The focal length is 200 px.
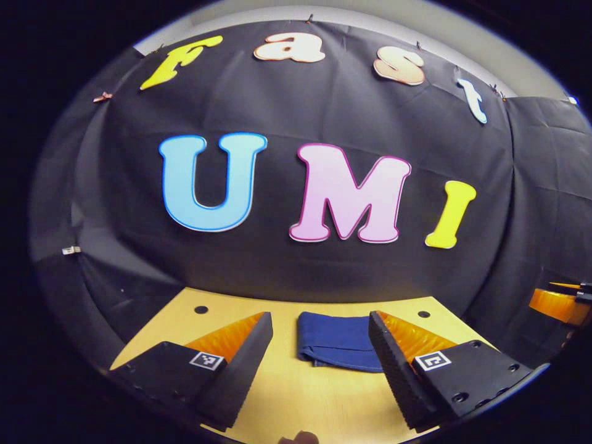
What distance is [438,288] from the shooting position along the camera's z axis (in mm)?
626

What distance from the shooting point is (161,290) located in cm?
60.1

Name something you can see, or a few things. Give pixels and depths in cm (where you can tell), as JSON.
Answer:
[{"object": "jeans", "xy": [335, 348], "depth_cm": 41.1}, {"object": "black cloth wall", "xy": [329, 259], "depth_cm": 55.2}, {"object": "table", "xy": [311, 401]}]

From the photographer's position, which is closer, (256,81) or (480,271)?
(256,81)

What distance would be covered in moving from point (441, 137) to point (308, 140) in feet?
1.355

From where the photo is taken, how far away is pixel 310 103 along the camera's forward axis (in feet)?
1.342

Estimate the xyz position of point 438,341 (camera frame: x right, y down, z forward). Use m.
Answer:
(0.074, 0.074, 0.066)

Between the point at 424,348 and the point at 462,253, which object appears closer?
the point at 424,348

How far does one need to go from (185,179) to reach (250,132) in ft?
0.712

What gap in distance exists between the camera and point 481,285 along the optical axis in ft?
1.967

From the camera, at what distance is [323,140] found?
0.441 m

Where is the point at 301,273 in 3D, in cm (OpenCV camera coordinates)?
(1.5, 17.5, 57.2)

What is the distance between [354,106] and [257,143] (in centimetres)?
27.0

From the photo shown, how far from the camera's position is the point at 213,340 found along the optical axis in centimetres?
9.0

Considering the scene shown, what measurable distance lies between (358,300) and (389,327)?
0.611 metres

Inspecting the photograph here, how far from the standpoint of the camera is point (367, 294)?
0.623 m

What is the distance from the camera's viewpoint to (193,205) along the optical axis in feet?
1.566

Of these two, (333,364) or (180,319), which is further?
(180,319)
